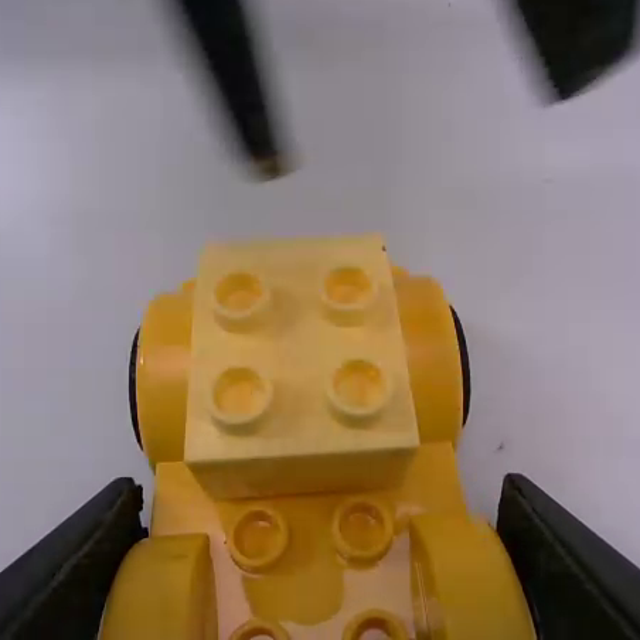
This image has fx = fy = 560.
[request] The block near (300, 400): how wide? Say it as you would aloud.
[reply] three centimetres
